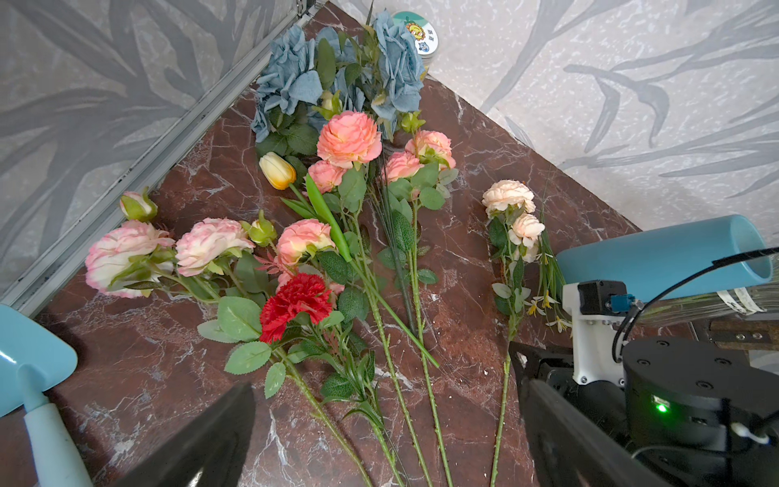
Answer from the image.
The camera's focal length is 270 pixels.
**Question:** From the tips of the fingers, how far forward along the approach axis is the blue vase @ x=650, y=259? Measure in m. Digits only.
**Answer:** 0.235

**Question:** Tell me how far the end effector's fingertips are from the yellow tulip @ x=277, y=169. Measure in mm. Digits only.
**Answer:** 300

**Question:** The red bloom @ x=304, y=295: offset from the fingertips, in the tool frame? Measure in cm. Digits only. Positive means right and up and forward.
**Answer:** -7.6, -6.5, 14.0

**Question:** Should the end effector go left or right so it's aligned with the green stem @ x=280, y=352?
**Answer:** left

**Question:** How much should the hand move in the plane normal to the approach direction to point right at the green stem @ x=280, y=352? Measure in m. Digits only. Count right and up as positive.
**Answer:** -0.109, -0.130

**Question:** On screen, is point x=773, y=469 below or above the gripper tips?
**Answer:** below

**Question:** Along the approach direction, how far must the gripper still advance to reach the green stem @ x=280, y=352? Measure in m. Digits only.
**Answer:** 0.137

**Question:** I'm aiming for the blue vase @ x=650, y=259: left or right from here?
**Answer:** right

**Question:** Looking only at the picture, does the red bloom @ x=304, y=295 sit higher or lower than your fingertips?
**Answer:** higher

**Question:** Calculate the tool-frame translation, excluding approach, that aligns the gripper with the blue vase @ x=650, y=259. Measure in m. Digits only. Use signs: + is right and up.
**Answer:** 0.332, -0.085

